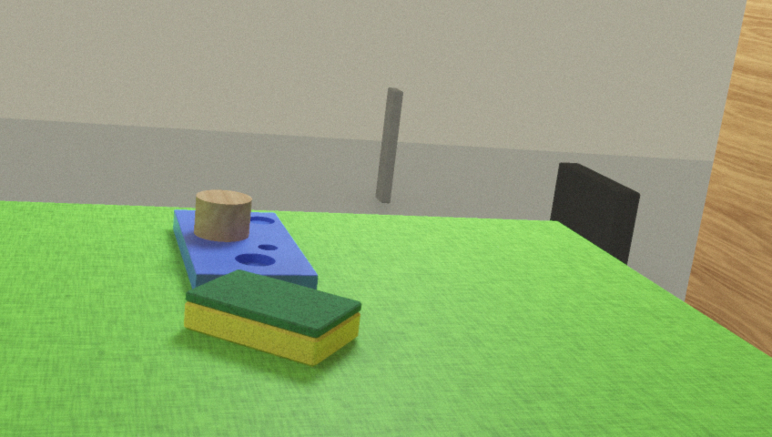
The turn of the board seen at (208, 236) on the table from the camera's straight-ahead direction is 19 deg.
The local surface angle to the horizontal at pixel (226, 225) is 90 deg.
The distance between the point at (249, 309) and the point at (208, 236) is 6.3 inches.
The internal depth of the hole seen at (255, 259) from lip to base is 0.3 inches.
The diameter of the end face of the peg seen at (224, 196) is 1.6 inches.
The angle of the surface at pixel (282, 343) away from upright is 0 deg.
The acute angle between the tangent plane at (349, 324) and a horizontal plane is 86 deg.
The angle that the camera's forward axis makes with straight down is 75 deg.
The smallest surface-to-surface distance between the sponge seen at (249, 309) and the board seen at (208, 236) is 0.5 inches.
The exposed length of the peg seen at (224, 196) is 1.1 inches.
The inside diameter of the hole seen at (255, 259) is 1.1 inches.
